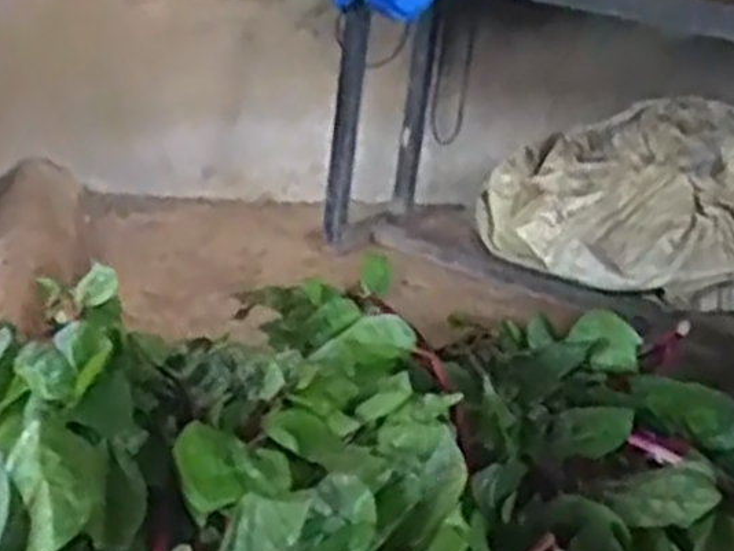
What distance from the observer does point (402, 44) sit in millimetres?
1552

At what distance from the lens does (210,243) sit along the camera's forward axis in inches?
59.57

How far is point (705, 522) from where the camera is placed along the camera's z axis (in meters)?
0.684

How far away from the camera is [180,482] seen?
0.563 m

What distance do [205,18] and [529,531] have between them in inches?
42.00

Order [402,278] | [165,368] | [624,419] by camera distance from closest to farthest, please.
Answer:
[165,368] → [624,419] → [402,278]

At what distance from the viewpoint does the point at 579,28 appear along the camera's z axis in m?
1.617

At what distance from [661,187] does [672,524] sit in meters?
0.884

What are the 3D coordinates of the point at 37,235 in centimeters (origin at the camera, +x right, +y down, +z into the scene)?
(-42.5, -5.1, 141.6)

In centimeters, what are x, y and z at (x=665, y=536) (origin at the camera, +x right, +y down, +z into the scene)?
(18.8, 16.4, 68.5)

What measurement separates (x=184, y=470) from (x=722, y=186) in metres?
1.217

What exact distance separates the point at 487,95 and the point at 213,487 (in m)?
1.227

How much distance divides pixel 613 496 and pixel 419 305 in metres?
0.679

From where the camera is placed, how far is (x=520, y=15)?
160.1cm

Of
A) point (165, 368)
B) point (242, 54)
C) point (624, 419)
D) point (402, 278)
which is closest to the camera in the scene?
point (165, 368)

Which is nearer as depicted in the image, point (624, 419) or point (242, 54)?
point (624, 419)

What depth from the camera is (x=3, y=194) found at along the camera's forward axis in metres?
1.556

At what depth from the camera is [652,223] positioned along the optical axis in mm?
1488

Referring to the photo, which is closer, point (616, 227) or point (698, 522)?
point (698, 522)

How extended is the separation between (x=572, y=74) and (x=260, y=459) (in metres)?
1.244

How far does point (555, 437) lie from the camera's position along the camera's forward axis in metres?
0.774

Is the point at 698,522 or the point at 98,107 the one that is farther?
the point at 98,107

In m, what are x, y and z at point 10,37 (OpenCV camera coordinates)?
(-0.513, -0.342, 1.584)
